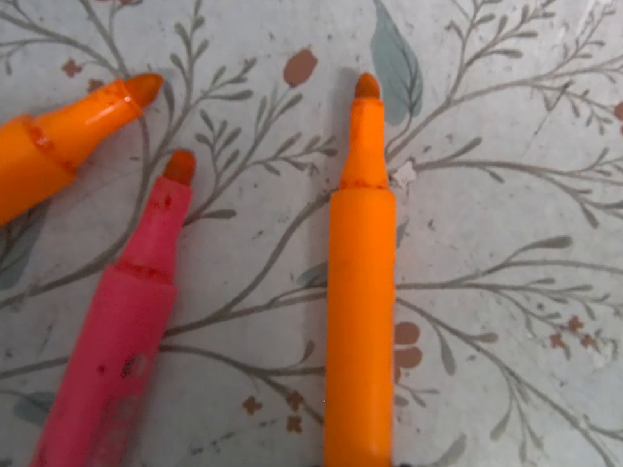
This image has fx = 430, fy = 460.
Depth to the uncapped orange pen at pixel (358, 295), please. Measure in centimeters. Around 9.0 centimeters
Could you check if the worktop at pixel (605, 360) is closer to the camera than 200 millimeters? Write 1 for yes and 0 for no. 1
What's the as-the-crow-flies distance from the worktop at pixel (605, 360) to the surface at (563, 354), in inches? Around 0.4 inches
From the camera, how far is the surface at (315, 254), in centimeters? Around 10.2 centimeters
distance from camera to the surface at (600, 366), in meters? Around 0.101 meters
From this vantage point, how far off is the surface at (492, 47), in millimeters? Around 108 millimeters
